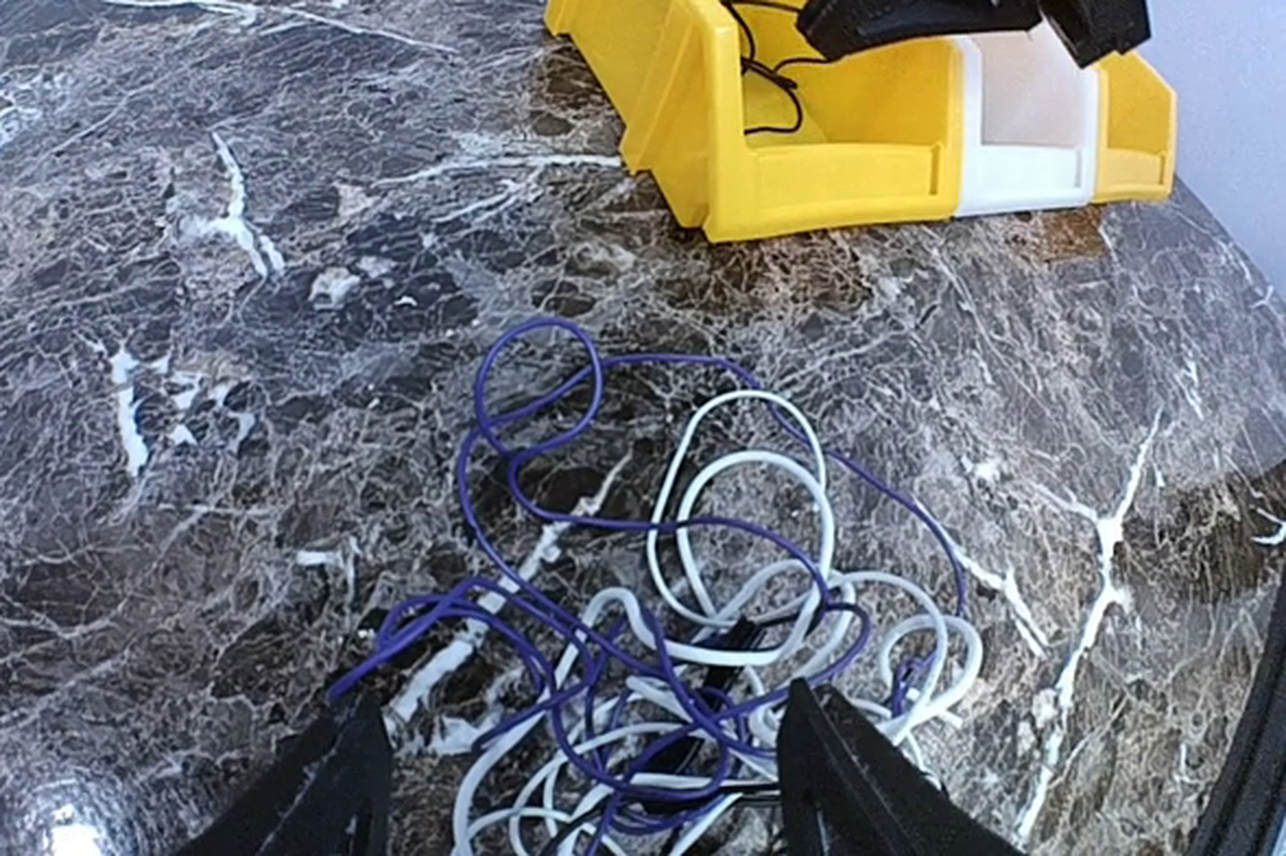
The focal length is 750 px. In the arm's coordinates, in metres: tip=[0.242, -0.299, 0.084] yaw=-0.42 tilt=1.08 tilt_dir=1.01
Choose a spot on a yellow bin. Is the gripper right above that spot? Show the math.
Yellow bin: at (876, 151)
Spot straight below the gripper: (503, 767)
Error right in the picture ≈ 0.116 m
Error up in the picture ≈ 0.187 m
Picture right, in the arm's axes = (cos(yaw), sin(yaw)) = (cos(-0.42), sin(-0.42)) = (0.913, -0.408)
Picture up, in the arm's axes = (-sin(yaw), cos(yaw)) = (0.408, 0.913)
Move = error right × picture right + error up × picture up = 0.116 × (0.913, -0.408) + 0.187 × (0.408, 0.913) = (0.182, 0.123) m
Goal = tip + move = (0.242, -0.299) + (0.182, 0.123) = (0.424, -0.176) m
Distance to move = √(0.182² + 0.123²) = 0.220 m
Lined up (within 0.02 m)? 0.220 ≥ 0.02, so no
